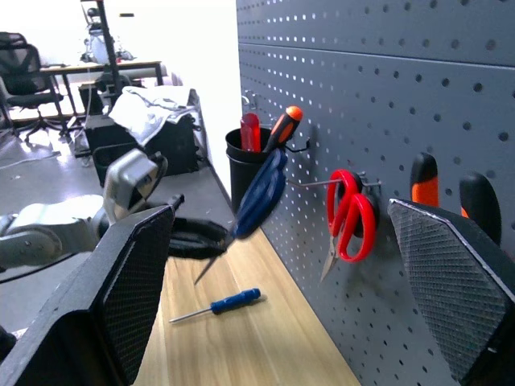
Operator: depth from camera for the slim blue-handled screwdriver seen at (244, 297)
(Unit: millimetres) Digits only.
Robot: 526
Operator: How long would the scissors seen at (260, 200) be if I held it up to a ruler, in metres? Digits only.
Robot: 0.113
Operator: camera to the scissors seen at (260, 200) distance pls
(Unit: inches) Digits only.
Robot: 14.1
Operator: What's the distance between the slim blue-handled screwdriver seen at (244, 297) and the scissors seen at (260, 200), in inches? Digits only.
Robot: 9.3
